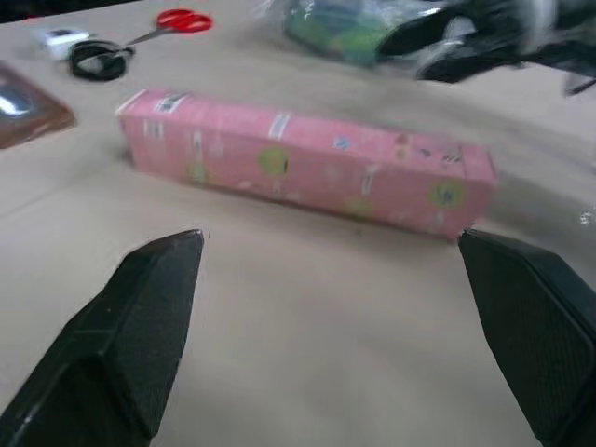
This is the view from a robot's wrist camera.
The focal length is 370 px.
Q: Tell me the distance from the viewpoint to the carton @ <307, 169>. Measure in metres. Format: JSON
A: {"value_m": 0.255}
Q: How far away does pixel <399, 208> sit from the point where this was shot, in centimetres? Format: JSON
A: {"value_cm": 25.5}
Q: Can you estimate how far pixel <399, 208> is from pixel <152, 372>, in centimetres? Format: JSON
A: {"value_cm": 21.5}
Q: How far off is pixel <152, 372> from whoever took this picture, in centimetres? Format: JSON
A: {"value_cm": 6.8}
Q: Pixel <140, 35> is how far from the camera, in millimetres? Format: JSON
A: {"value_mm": 537}
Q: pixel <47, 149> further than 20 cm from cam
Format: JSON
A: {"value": true}
